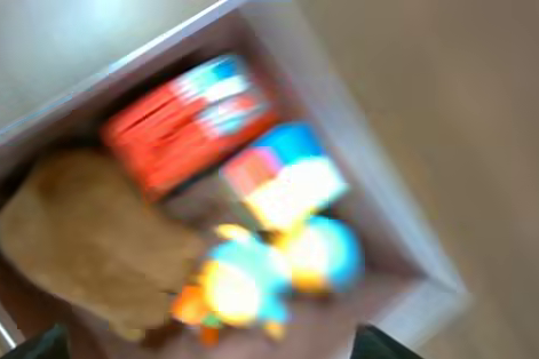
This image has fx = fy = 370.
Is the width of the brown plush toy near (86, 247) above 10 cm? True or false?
false
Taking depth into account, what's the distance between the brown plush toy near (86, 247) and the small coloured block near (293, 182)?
11.9 cm
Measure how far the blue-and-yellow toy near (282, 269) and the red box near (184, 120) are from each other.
10.6 cm
